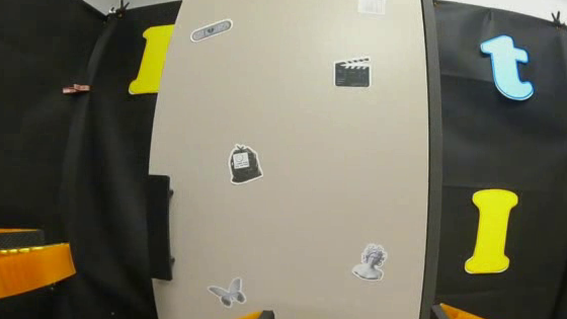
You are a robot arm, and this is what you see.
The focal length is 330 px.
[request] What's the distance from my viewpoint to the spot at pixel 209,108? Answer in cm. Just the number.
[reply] 41.1
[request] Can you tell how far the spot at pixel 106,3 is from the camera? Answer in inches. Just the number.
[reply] 45.5
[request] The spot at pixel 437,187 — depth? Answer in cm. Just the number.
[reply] 32.3
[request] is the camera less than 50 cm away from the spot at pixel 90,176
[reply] No.
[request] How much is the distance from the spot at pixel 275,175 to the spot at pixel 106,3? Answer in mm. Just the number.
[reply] 1395
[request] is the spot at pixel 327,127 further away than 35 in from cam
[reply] No.
